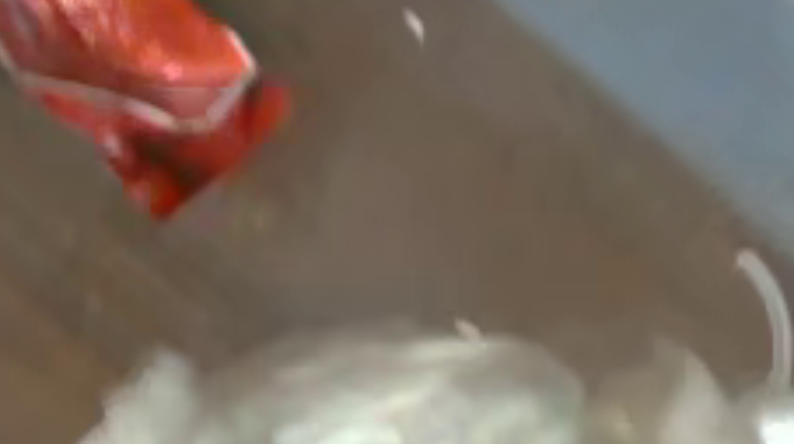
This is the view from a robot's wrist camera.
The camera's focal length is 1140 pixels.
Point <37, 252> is 0 cm above the tabletop.
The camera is 26 cm above the tabletop.
